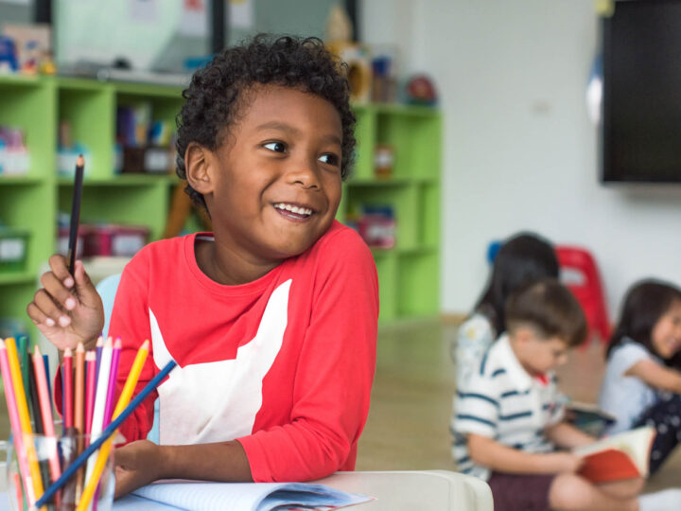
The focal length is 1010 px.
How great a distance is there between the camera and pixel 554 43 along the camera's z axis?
5.35 meters

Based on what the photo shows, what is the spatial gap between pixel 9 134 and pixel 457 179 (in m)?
2.72

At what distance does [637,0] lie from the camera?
15.7ft

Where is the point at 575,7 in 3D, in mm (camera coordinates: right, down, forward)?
(1213, -1282, 5267)

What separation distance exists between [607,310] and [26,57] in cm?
310

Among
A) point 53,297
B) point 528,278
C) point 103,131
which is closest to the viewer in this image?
point 53,297

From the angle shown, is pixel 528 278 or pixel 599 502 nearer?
pixel 599 502

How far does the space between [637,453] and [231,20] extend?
3557mm

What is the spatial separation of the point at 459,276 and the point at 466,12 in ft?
4.79

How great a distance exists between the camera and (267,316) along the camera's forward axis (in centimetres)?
97

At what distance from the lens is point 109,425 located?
62cm

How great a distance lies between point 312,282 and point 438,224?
4848mm

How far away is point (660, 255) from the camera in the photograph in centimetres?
514

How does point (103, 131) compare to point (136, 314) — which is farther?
point (103, 131)

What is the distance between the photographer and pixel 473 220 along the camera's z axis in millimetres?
5662

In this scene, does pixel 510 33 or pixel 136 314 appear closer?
pixel 136 314

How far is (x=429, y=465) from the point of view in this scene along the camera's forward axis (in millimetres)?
2609

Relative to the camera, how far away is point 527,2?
17.7 feet

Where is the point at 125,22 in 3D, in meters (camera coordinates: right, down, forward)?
(-0.93, -1.01, 4.39)

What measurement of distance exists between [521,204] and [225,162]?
15.2ft

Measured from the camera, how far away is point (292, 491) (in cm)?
74

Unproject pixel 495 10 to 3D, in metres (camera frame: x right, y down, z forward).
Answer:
(0.84, -1.32, 5.51)

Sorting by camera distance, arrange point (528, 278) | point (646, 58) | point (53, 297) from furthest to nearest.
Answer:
point (646, 58) > point (528, 278) > point (53, 297)
